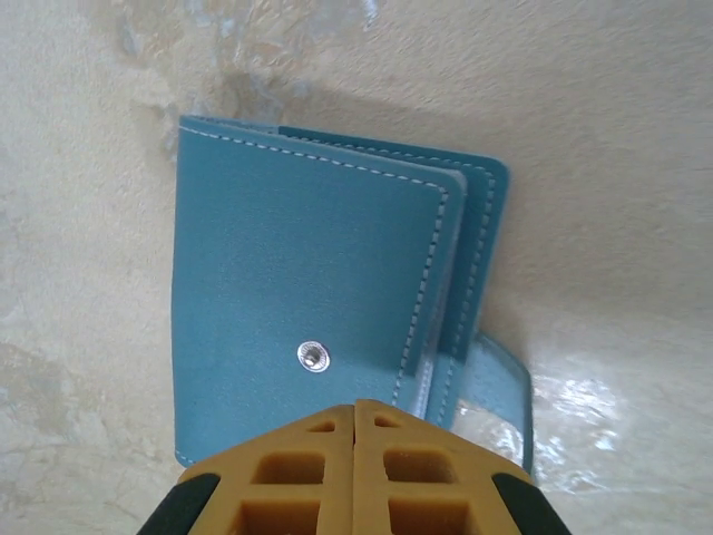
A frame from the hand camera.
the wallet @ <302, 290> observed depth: 10.6 centimeters
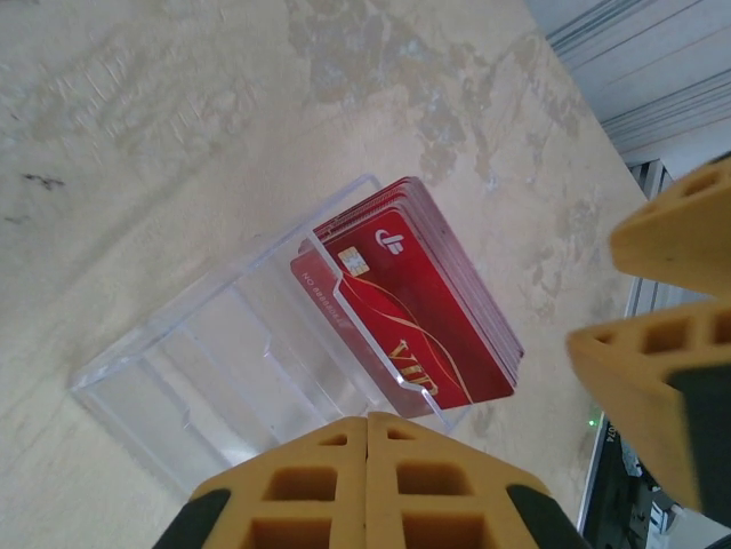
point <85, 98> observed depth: 17.1 centimeters
